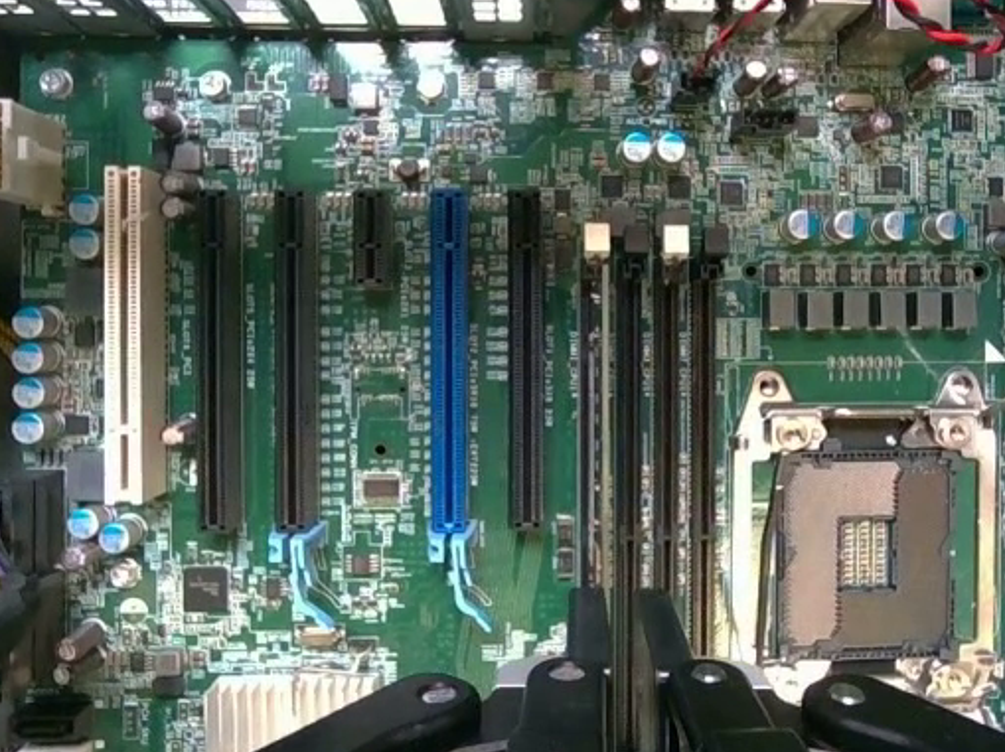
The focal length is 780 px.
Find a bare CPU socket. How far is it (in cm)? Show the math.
Location: (865, 551)
Endpoints: (863, 456), (866, 658)
Apparent span = √((866 - 863)² + (658 - 456)²) = 202 px
Physical span ≈ 5.7 cm
Distance from the camera = focal length · physical span / apparent span = 780 · 5.7 / 202 = 22.0 cm
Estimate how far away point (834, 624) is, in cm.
21.7
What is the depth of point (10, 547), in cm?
18.5
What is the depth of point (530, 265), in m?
0.21
